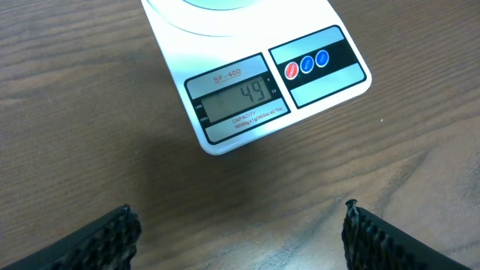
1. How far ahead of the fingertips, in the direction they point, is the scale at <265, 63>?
132 millimeters.
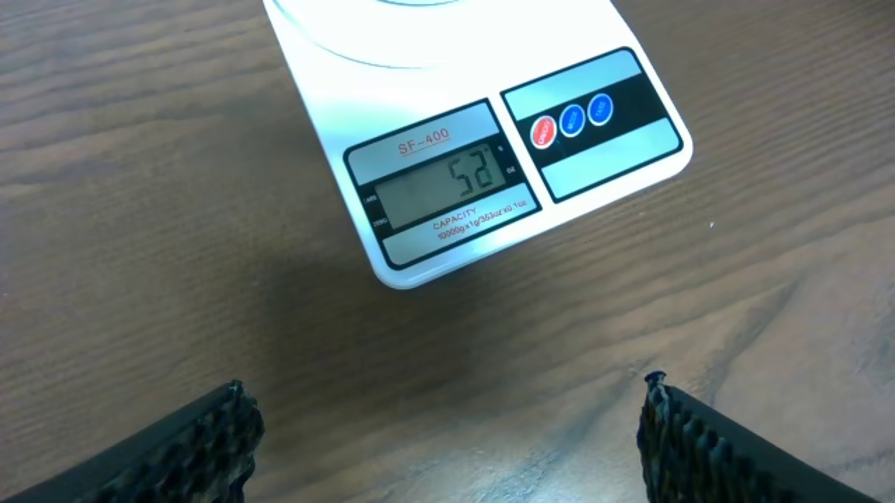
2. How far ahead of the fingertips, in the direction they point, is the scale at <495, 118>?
132 millimeters.
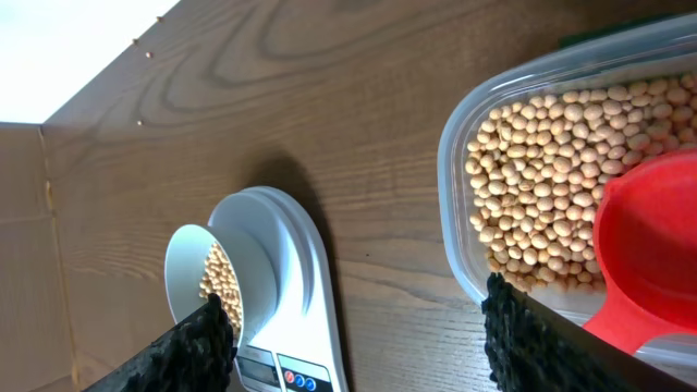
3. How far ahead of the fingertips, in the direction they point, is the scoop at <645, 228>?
47 millimeters.
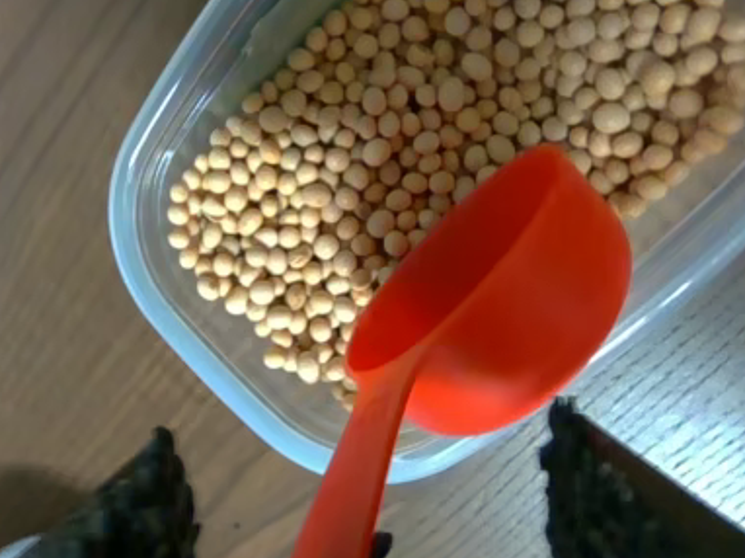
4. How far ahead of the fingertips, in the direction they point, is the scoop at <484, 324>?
20 millimeters.
